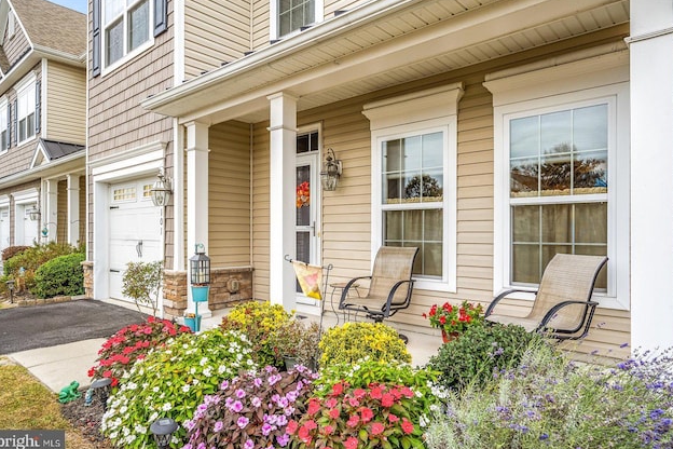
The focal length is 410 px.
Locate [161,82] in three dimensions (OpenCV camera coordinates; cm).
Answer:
(-247, -200, 575)

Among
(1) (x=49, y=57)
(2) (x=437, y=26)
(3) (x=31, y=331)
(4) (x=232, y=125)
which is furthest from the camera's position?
(1) (x=49, y=57)

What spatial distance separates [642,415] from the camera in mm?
1464

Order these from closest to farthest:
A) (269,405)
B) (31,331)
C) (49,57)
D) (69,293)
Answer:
(269,405) < (31,331) < (69,293) < (49,57)

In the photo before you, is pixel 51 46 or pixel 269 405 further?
pixel 51 46

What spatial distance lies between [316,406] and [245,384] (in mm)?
538

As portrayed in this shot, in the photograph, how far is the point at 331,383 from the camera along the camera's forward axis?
6.42ft

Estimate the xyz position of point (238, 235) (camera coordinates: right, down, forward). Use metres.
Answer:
(-1.44, 0.17, 6.04)

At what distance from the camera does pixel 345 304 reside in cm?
421

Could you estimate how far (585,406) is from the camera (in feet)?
5.05

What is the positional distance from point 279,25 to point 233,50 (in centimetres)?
78

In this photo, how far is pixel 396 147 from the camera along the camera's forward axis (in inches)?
183

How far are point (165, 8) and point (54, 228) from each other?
23.1 ft

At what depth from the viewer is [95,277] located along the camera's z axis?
713 cm

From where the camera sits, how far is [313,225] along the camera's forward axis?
18.0 ft

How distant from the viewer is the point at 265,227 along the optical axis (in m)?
6.01

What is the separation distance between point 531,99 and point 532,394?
282 cm

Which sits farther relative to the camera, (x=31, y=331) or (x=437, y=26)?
(x=31, y=331)

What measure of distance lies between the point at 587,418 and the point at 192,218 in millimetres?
4805

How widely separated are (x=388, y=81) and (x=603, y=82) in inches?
80.5

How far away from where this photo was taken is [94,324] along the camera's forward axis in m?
5.34

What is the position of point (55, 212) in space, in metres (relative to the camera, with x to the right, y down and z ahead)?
(-7.02, -0.31, 10.19)

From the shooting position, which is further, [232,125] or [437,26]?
[232,125]
